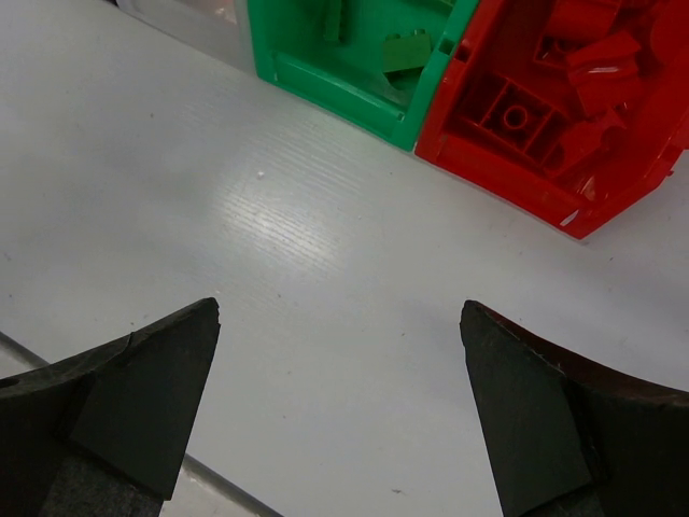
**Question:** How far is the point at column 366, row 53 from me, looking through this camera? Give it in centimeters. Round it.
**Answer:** 30 centimeters

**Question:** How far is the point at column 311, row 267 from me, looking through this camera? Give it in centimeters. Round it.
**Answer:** 34 centimeters

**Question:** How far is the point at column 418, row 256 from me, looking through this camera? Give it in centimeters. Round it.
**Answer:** 32 centimeters

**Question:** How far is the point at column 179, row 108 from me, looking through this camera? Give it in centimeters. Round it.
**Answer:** 34 centimeters

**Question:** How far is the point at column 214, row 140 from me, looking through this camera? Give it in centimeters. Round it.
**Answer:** 34 centimeters

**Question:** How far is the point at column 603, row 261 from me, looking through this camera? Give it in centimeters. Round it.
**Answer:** 29 centimeters

